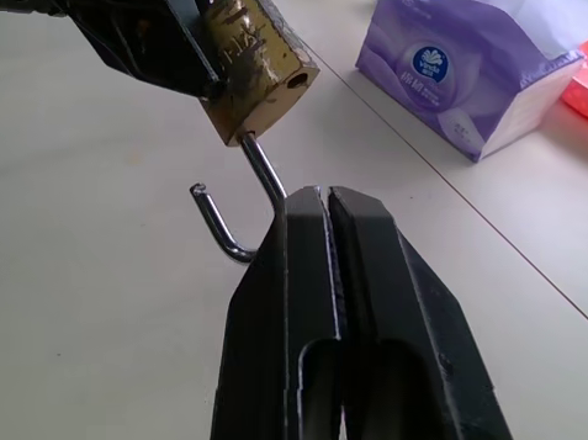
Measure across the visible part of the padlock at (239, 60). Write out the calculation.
Actual span ≈ 3.0 cm
Opposite edges: (204, 14), (282, 116)
Apparent span = sqrt((282 - 204)^2 + (116 - 14)^2) = 128 px
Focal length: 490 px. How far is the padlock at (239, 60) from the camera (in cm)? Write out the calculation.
Distance = focal length * actual span / apparent span = 490 * 3.0 / 128 = 11.5 cm
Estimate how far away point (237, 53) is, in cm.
11.3
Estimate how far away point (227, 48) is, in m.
0.11
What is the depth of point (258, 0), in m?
0.11
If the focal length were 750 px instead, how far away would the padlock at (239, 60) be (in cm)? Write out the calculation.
Distance = focal length * actual span / apparent span = 750 * 3.0 / 128 = 17.6 cm
